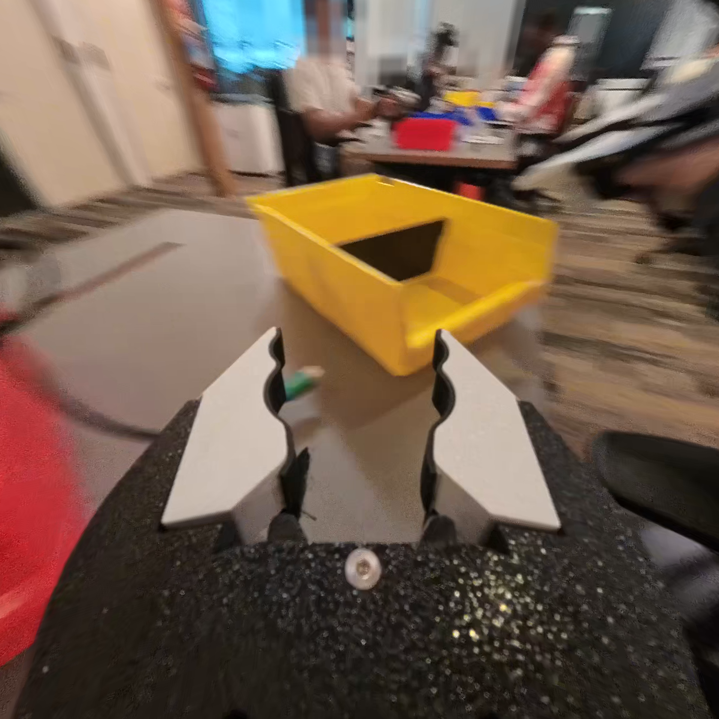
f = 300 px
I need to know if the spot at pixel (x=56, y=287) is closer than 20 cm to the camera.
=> no
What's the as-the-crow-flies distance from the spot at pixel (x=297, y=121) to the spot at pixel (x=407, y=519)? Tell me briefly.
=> 206.0 cm or so.
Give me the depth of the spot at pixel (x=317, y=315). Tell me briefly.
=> About 37.1 cm from the camera.
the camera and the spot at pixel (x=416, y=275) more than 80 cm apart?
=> no
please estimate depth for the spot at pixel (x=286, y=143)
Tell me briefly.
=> About 169.8 cm from the camera.
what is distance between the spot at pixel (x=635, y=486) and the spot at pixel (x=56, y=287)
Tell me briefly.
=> It's about 70.0 cm.
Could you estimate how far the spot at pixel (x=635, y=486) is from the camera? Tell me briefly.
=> Close to 23.2 cm.
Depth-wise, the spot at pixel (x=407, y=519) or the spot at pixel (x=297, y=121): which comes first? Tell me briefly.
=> That's the spot at pixel (x=407, y=519).
